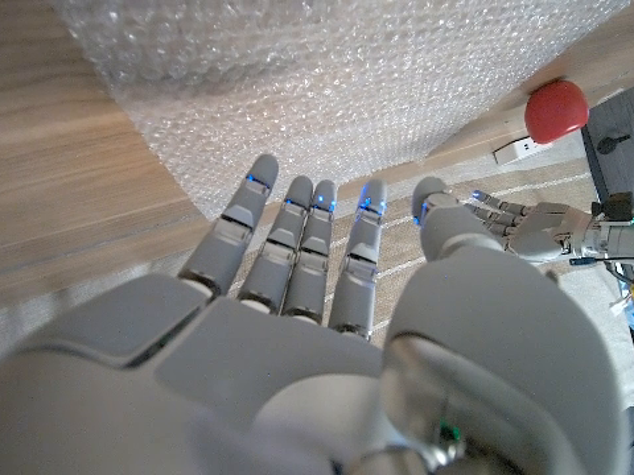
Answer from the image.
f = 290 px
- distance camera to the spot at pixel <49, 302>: 617 mm.
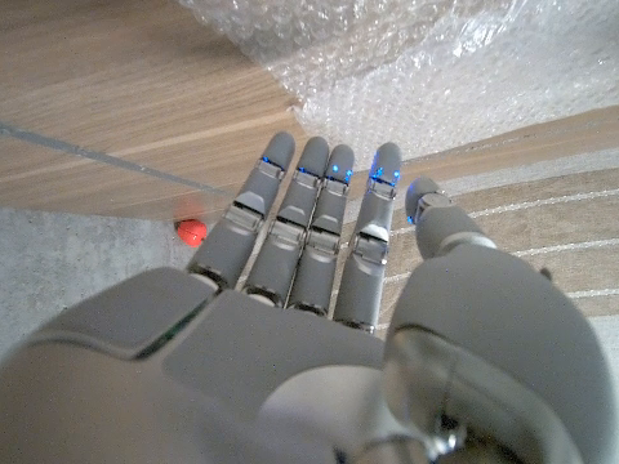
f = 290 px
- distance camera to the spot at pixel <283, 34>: 167 mm.
